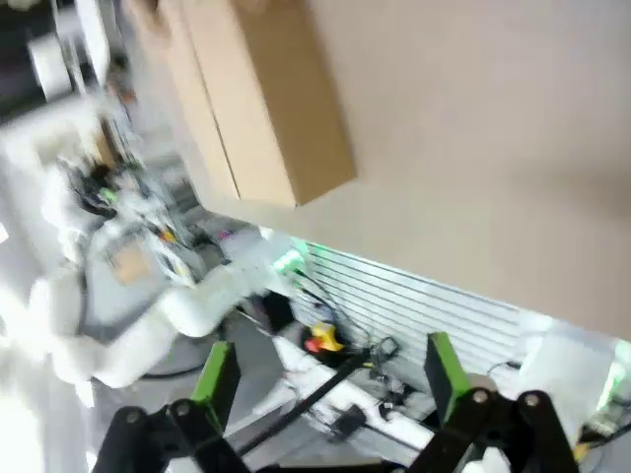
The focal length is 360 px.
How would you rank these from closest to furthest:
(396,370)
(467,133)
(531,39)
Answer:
(531,39), (467,133), (396,370)

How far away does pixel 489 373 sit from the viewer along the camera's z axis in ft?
2.027

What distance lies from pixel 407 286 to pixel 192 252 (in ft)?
6.389

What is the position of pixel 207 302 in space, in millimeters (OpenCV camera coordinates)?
(-262, 139, 825)

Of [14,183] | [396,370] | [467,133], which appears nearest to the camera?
[467,133]

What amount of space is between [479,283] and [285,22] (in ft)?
1.220

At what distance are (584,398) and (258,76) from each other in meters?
0.561

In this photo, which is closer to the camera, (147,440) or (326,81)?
(147,440)

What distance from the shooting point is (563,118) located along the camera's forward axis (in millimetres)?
222

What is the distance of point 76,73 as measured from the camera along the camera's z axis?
13.159ft

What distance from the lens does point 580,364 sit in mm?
371

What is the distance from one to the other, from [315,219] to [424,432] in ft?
1.898

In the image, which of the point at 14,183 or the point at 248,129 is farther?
the point at 14,183

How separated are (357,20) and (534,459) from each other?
38.9 centimetres

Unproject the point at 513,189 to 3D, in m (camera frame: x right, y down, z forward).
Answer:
(0.182, -0.051, 0.292)

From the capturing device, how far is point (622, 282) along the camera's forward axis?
232 millimetres

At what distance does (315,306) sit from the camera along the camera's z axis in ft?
3.501

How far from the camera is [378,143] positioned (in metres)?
0.397

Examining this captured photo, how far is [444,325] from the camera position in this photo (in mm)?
667

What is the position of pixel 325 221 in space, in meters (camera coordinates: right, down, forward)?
(0.015, -0.037, 0.562)

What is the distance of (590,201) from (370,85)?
25.3cm

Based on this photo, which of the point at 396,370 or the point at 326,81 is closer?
the point at 326,81

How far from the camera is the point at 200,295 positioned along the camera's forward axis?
0.829 m
